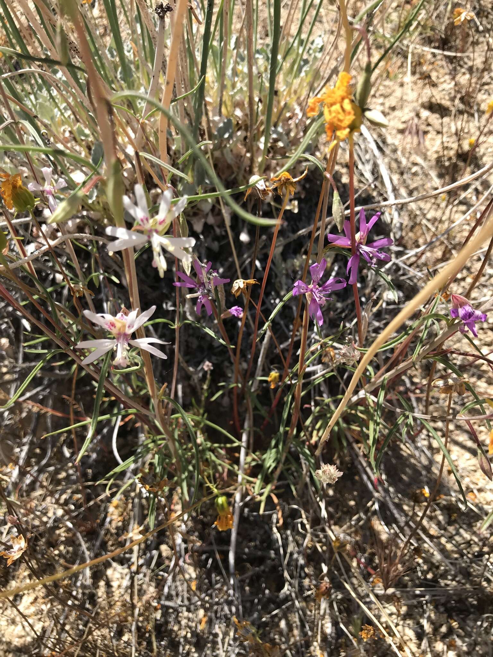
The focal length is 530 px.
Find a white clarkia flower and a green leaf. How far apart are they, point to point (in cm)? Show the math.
White clarkia flower: at (119, 336), depth ≈ 17.8 cm
Green leaf: at (97, 403), depth ≈ 19.0 cm
Gap across the image ≈ 2.7 cm
Depth gap = 19.0 - 17.8 = 1.2 cm
Straight-line distance = √(gap across the image² + depth gap²) = √(2.7² + 1.2²) = 3.0 cm
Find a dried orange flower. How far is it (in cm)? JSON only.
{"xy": [338, 109], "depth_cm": 14.4}
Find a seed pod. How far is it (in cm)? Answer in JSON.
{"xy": [364, 86], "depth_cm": 14.5}
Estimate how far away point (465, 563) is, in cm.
29.4
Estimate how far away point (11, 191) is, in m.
0.191
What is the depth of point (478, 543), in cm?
30.0
